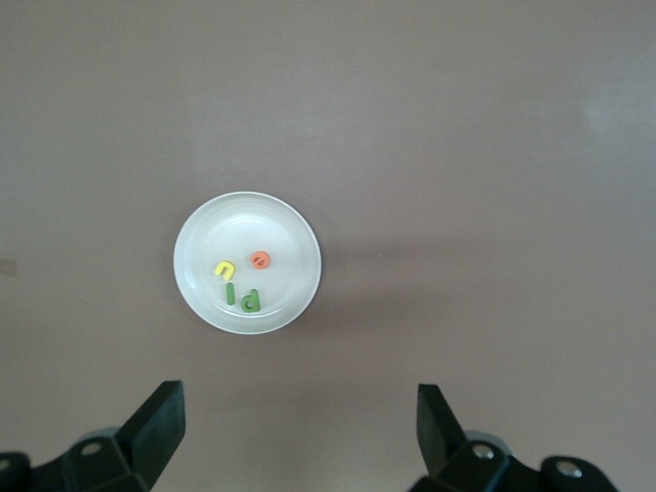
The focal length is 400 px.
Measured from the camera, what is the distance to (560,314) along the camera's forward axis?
596mm

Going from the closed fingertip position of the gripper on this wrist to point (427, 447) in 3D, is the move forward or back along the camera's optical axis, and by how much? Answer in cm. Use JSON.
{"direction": "back", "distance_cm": 3.2}

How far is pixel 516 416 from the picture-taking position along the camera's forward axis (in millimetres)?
617

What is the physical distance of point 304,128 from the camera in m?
0.539

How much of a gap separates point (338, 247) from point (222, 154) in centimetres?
20.5

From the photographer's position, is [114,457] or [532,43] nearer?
[114,457]

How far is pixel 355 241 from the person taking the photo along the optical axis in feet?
1.857

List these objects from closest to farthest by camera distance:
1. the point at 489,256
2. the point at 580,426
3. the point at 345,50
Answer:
1. the point at 345,50
2. the point at 489,256
3. the point at 580,426

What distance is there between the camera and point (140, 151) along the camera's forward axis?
53.4 centimetres

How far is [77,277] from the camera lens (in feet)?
1.831

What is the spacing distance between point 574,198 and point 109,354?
2.348 feet

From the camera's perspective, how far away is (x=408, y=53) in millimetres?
528

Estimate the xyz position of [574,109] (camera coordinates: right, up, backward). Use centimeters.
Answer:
(34.1, 19.4, -54.9)

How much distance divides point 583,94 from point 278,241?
472 millimetres

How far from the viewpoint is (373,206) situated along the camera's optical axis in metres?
0.559

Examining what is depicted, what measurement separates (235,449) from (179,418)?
0.535 metres

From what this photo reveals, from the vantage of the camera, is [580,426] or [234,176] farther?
[580,426]

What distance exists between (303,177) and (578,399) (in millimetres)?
546

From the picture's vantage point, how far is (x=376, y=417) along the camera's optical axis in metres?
0.608

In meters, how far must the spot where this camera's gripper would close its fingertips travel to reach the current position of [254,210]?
0.413

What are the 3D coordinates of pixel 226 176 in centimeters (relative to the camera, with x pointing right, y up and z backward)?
(-14.4, 9.7, -54.5)

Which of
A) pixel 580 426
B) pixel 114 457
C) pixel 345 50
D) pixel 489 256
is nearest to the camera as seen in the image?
pixel 114 457

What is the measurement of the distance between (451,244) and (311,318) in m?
0.230

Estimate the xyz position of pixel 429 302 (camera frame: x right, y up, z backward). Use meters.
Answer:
(0.146, -0.081, -0.584)

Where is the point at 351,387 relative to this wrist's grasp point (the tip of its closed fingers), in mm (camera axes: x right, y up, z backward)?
(42, -153, -436)

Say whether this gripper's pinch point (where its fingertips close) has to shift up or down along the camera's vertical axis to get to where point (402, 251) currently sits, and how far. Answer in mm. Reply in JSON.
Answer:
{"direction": "up", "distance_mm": 54}
